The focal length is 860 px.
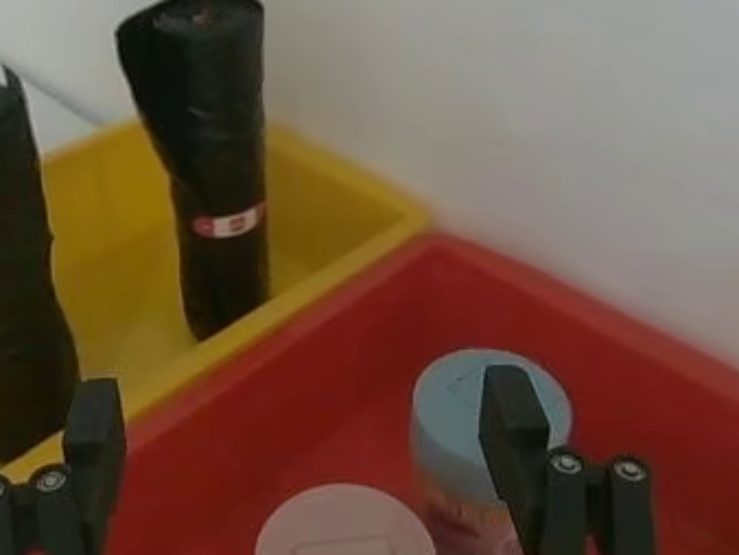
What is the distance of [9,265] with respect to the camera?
287 mm

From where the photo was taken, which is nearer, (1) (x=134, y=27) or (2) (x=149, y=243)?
(1) (x=134, y=27)

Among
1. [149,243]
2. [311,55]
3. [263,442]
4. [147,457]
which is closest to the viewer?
[147,457]

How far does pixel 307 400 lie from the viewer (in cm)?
34.9

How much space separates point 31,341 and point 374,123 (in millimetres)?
189

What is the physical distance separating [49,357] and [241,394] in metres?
0.078

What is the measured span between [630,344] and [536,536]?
0.643 ft

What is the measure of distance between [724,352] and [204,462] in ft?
0.650

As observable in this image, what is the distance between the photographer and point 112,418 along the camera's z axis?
0.518ft

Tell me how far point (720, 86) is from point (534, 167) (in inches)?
3.30

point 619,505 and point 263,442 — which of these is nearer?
point 619,505

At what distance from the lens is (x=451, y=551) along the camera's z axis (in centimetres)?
29.4

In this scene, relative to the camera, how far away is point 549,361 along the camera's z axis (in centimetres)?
36.0

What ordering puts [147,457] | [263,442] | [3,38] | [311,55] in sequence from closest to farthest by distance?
[147,457]
[263,442]
[311,55]
[3,38]

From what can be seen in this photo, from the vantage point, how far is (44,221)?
0.300 metres

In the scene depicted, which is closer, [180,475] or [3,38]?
[180,475]

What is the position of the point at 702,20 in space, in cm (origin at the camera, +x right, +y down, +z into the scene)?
(10.8, -8.4, 28.8)

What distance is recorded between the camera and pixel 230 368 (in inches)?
12.30

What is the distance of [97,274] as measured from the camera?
0.455 meters

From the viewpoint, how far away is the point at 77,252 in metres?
0.455

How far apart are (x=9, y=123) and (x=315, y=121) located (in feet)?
0.635

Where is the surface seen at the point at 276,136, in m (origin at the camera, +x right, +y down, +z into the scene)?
(-0.049, -0.075, 0.448)

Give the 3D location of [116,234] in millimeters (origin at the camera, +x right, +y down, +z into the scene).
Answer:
(-142, -24, 470)
